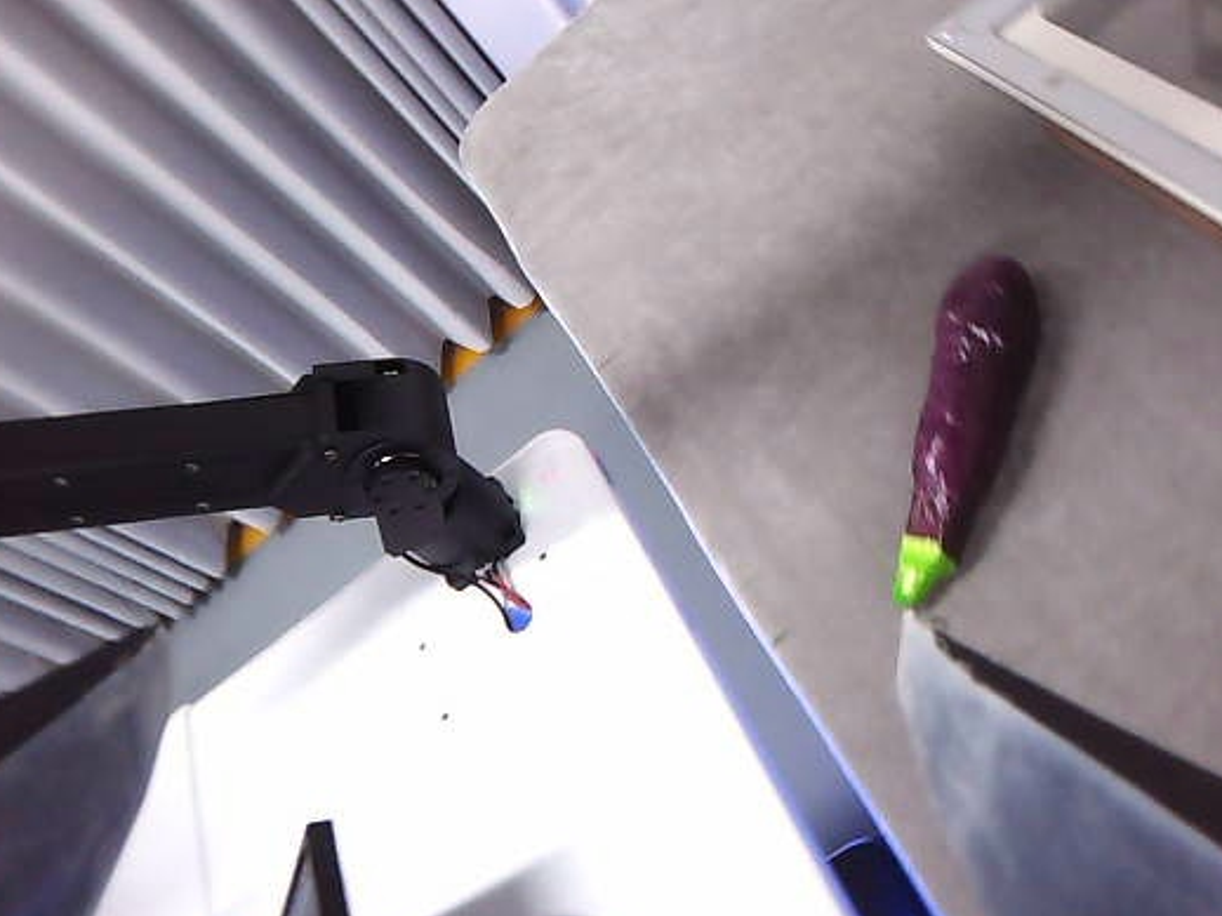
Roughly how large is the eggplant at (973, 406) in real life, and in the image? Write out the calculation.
Actual span ≈ 15.7 cm
Endpoints: (941, 584), (1000, 257)
Span in pixels = √((1000 − 941)² + (584 − 257)²) = 332 px
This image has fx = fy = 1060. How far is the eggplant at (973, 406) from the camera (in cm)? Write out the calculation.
Depth = focal length × actual span ÷ span in pixels = 1060 × 15.7 ÷ 332 = 50.1 cm
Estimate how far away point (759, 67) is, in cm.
69.9
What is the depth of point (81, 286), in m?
1.57
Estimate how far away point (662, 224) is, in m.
0.68
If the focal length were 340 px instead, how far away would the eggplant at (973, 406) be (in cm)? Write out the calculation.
Depth = focal length × actual span ÷ span in pixels = 340 × 15.7 ÷ 332 = 16.1 cm
